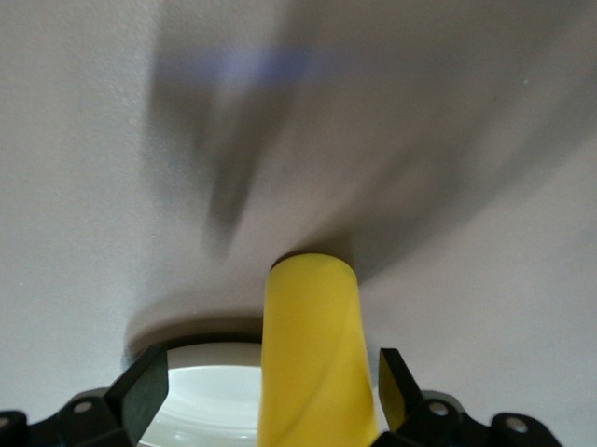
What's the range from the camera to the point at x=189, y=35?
About 0.108 m
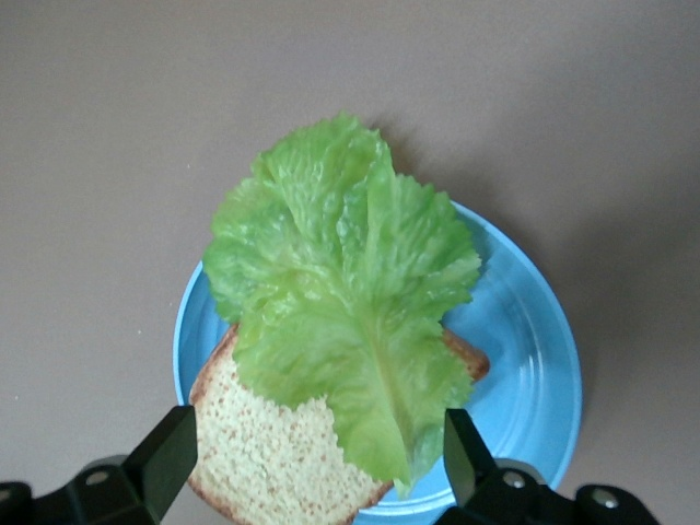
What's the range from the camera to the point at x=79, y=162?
About 0.253 m
